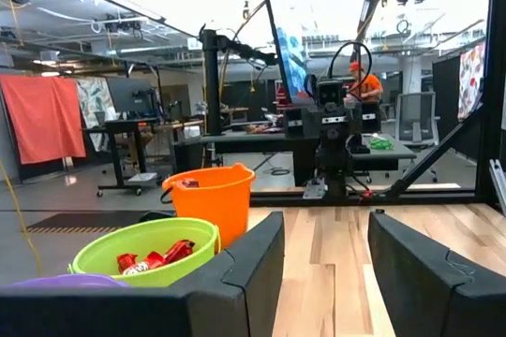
Prompt: For the green bucket located at [152, 235], what's the left/right correction for the gripper? Tell me briefly.
Response: Around 20.8 centimetres to the left.

Prompt: What is the lateral distance, with direction, from the gripper tips to the orange bucket located at [215, 202]? Tell me briefly.
Response: That's 15.2 centimetres to the left.

Prompt: Up or down, in the image from the gripper's camera, to point the fingers at the green bucket located at [152, 235]? Tell me briefly.
Response: It has to go down to point at the green bucket located at [152, 235].

